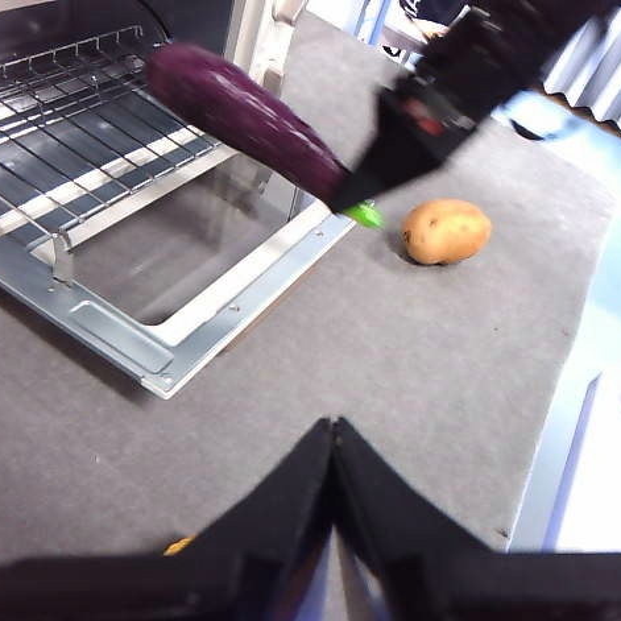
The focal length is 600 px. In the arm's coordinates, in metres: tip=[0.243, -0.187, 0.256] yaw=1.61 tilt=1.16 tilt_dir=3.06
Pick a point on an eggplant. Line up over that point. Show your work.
Eggplant: at (247, 116)
Spot straight below the gripper: below the image
Error right in the image ≈ -0.034 m
Error up in the image ≈ 0.260 m
Image right, in the arm's axes = (cos(yaw), sin(yaw)) = (cos(1.61), sin(1.61)) = (-0.039, 0.999)
Image up, in the arm's axes = (-sin(yaw), cos(yaw)) = (-0.999, -0.039)
Move = error right · image right + error up · image up = -0.034 · (-0.039, 0.999) + 0.260 · (-0.999, -0.039) = (-0.258, -0.044) m
Target = tip + move = (0.243, -0.187) + (-0.258, -0.044) = (-0.015, -0.231) m
Length of the move = √((-0.258)² + (-0.044)²) = 0.262 m
Already lined up (within 0.02 m)? 0.262 ≥ 0.02, so no
